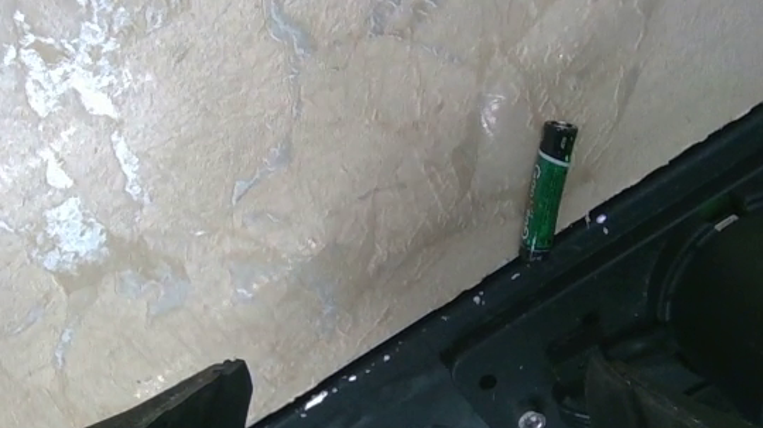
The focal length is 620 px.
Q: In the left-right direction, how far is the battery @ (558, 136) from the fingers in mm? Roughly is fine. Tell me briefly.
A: Maybe 40 mm right.
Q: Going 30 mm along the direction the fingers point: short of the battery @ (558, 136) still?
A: Yes
